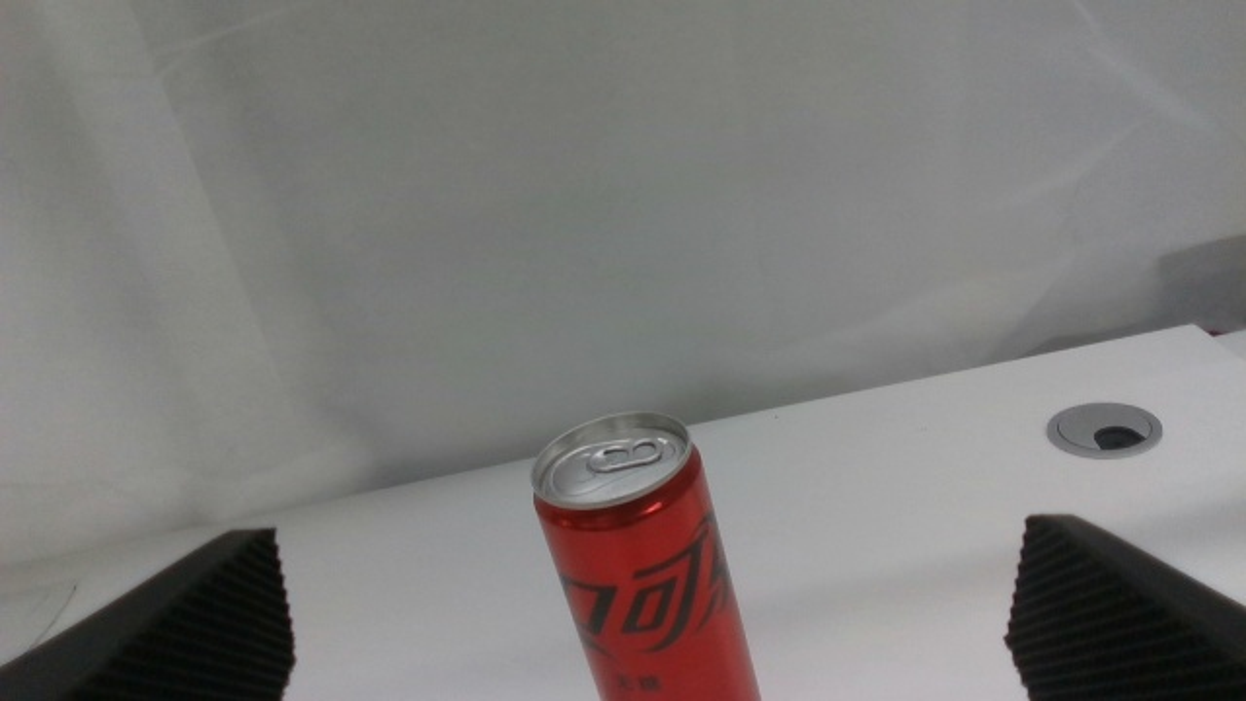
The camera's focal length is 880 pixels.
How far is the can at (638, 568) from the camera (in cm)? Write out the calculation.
Real size: about 5.1 cm
Opposite edges: (564, 587), (720, 548)
Size in the image = sqrt((720 - 564)^2 + (587 - 548)^2) = 161 px
Depth = focal length * real size / size in the image = 880 * 5.1 / 161 = 27.9 cm
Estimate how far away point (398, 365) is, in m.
0.610
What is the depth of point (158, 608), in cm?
9.3
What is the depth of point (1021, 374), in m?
0.568
